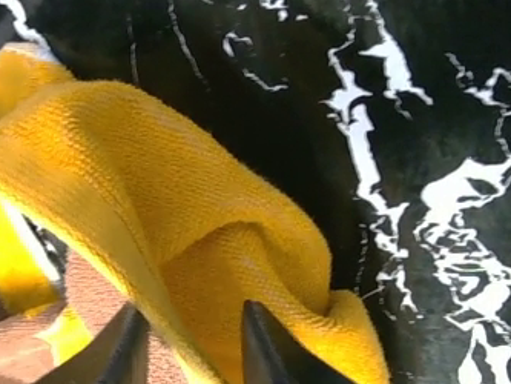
Q: Q: how far are the fingertips from the cloth located at <169, 226>? Reply in plain English.
A: That's about 0.9 inches.
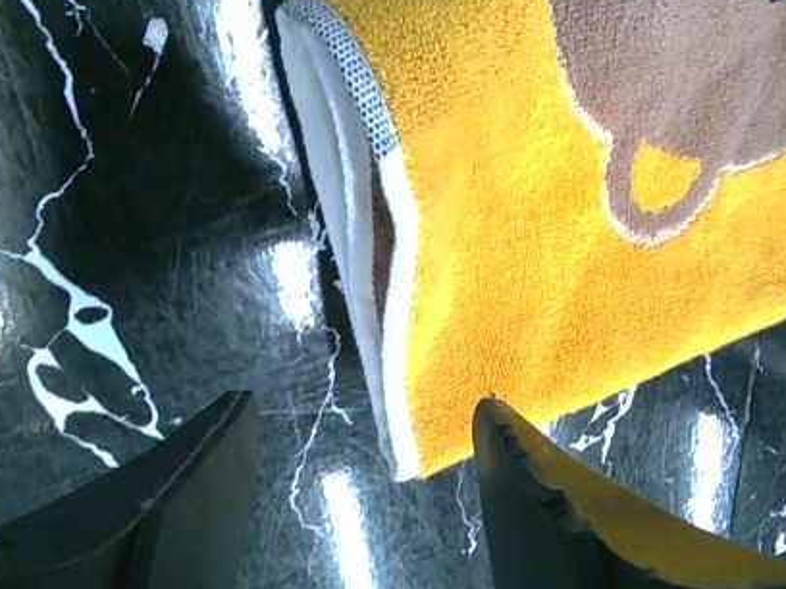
Q: Q: how far are the fingertips from the towel located at <623, 120>? Reply in plain English.
A: That's about 3.8 inches.
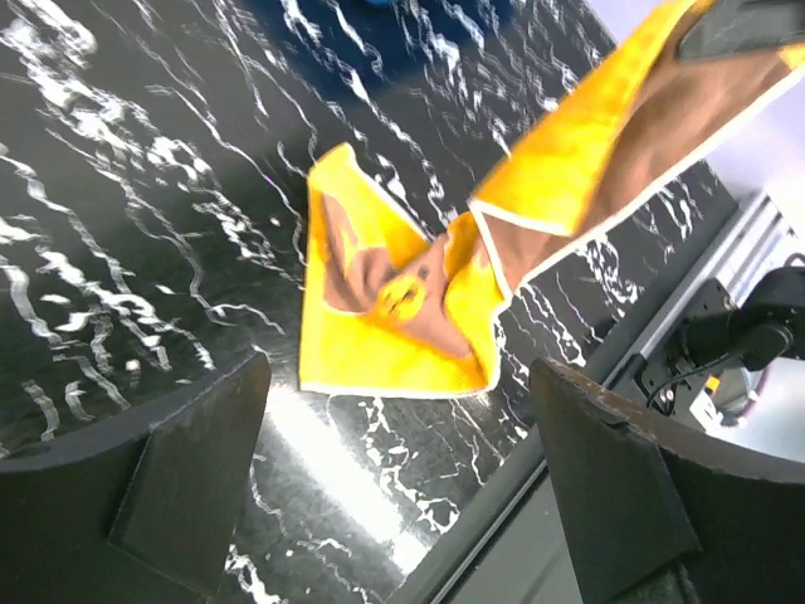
Q: Q: how far are the fingertips from the towel located at <400, 311>? Reply in plain English.
A: That's about 10.4 inches.
